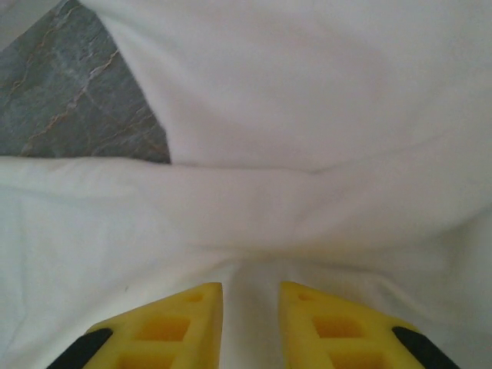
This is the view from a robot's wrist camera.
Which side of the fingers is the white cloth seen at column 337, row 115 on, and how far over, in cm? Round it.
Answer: right 3
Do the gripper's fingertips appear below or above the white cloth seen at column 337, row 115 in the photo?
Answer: below
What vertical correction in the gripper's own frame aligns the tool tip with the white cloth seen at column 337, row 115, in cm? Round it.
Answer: up 5
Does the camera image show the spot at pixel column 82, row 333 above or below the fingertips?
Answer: below
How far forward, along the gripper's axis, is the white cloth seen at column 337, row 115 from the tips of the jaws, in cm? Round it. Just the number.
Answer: 3
